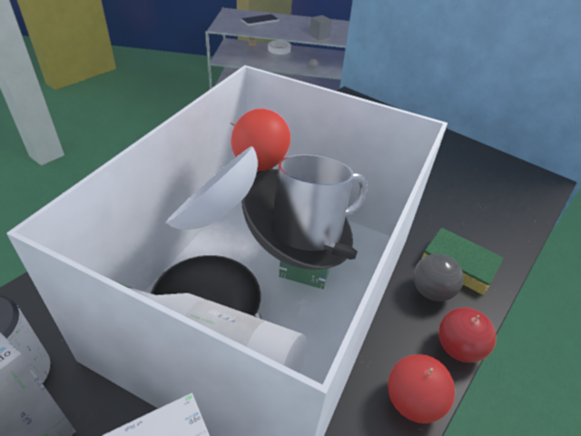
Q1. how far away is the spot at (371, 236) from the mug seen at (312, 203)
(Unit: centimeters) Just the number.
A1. 24.7

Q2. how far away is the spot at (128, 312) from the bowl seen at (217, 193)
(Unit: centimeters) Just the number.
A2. 13.8

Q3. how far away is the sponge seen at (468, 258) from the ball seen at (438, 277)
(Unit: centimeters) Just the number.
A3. 9.9

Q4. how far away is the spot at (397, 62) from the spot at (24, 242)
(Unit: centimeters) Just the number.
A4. 84.3

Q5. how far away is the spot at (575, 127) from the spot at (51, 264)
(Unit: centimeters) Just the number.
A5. 88.1

